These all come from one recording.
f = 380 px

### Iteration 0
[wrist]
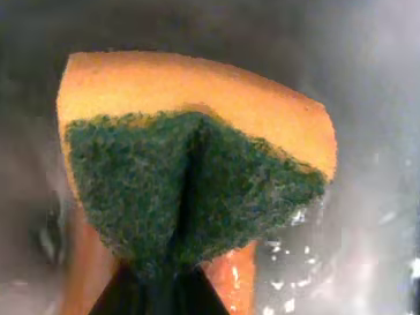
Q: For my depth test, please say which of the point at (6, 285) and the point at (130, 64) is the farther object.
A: The point at (6, 285).
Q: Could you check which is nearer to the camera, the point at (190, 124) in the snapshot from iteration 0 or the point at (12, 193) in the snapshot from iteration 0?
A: The point at (190, 124) in the snapshot from iteration 0.

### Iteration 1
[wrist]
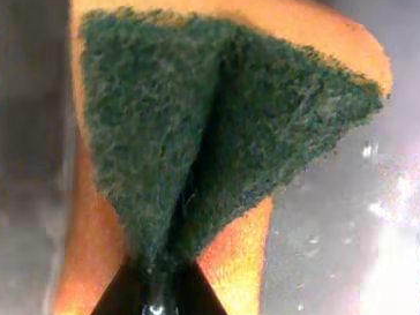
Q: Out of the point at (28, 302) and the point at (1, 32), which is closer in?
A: The point at (1, 32).

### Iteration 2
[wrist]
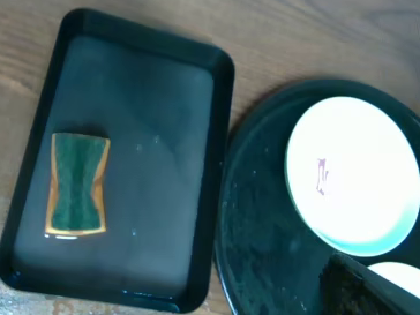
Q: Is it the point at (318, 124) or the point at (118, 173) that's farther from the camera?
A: The point at (318, 124).
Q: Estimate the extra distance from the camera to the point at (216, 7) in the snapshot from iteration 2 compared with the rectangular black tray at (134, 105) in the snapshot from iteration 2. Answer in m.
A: Approximately 0.067 metres.
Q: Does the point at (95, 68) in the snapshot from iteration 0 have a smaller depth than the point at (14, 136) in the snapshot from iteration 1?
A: Yes.

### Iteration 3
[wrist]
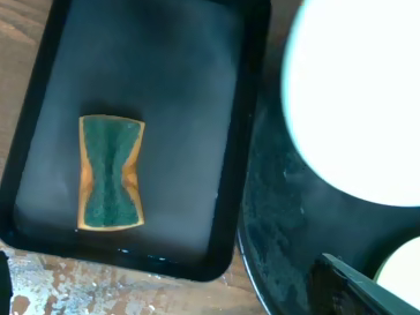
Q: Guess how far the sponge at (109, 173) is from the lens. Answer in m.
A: Approximately 0.294 metres.
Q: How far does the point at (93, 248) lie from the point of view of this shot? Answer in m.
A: Approximately 0.311 metres.
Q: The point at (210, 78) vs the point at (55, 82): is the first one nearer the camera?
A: No.

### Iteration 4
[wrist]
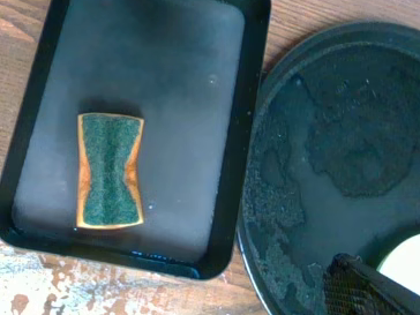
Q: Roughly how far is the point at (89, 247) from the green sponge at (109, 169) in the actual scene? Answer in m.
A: Approximately 0.072 metres.
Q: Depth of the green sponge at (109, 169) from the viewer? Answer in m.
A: Approximately 0.294 metres.
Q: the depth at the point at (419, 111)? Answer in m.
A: Approximately 0.440 metres.
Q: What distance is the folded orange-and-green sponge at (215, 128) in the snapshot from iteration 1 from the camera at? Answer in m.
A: Approximately 0.077 metres.
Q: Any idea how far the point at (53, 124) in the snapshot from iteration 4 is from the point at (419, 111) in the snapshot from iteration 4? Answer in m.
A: Approximately 0.385 metres.
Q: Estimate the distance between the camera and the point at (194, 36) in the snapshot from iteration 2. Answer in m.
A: Approximately 0.446 metres.
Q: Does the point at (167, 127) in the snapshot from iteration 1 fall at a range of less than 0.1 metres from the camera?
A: Yes.
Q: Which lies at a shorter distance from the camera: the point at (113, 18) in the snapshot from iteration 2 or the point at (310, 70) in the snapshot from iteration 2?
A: The point at (113, 18) in the snapshot from iteration 2.
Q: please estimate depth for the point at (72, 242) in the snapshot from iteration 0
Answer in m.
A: Approximately 0.093 metres.
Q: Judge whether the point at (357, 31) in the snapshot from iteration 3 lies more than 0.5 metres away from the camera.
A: No.
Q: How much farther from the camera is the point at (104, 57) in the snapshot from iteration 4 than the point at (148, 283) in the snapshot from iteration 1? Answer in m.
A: 0.249 metres.
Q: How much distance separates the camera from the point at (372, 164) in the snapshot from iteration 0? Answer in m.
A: Approximately 0.110 metres.
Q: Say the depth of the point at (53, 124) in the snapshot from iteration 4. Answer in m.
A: Approximately 0.308 metres.
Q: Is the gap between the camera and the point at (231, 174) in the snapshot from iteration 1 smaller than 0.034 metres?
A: No.
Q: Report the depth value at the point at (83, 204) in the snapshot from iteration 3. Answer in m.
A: Approximately 0.288 metres.
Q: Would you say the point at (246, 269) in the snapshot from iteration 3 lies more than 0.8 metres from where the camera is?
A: No.
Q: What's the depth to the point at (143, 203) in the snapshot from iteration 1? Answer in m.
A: Approximately 0.076 metres.
